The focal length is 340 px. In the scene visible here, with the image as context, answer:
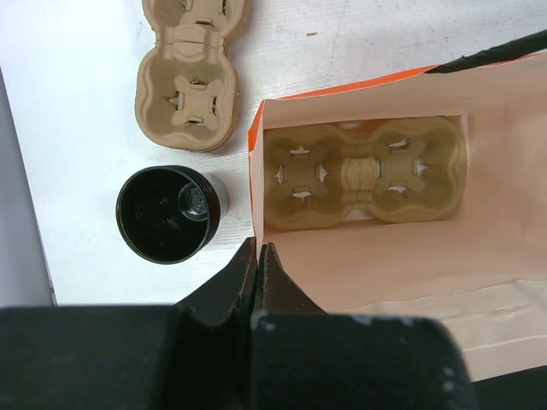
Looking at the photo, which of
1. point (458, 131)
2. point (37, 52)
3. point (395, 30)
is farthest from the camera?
point (37, 52)

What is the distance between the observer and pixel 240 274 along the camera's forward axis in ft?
0.33

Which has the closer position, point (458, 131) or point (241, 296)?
point (241, 296)

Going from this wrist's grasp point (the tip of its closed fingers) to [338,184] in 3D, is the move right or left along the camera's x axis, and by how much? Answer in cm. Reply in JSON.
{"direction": "right", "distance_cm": 7.6}

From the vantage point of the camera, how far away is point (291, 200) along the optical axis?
0.36 m

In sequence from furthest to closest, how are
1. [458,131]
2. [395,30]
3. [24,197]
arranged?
1. [24,197]
2. [395,30]
3. [458,131]

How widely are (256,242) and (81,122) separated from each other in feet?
1.28

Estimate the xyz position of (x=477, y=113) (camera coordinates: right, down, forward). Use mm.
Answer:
(204, -95, 329)

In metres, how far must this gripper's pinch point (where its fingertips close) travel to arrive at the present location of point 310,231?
0.22

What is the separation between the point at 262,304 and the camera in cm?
7.9

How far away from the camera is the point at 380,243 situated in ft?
1.10

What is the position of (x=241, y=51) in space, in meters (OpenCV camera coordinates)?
(-0.035, -0.183, 0.390)

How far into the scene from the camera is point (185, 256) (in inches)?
12.04

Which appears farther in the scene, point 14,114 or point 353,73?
point 14,114

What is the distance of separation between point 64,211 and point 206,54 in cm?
28.5

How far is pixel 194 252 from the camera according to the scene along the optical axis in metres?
0.30

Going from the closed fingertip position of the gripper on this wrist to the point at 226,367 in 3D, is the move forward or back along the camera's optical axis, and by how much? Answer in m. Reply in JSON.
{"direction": "back", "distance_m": 0.094}

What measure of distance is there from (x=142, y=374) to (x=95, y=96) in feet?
1.53

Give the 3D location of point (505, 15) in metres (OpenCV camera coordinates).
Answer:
(0.250, -0.206, 0.355)

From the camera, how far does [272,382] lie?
0.03 meters

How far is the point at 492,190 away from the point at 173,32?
0.36 meters

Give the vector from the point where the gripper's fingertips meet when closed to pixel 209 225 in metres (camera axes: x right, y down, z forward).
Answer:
(-0.049, -0.003, 0.144)

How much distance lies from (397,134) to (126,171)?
324mm

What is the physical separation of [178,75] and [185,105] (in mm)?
33

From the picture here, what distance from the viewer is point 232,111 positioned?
34.2cm

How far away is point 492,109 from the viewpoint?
312mm

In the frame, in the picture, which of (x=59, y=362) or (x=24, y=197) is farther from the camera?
(x=24, y=197)
